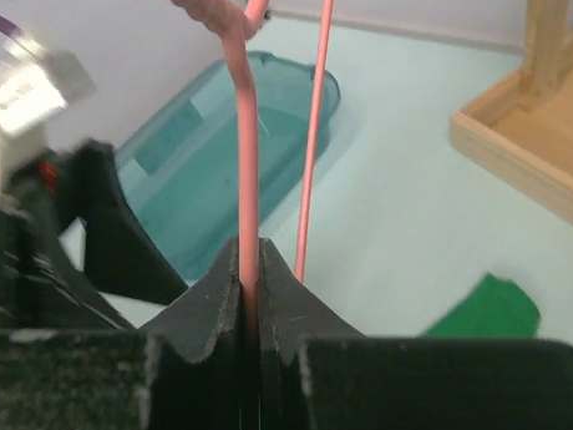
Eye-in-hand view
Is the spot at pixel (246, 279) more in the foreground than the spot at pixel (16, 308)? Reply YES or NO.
YES

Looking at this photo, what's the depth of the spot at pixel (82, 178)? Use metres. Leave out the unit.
0.289

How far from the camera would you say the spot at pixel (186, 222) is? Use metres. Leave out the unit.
0.690

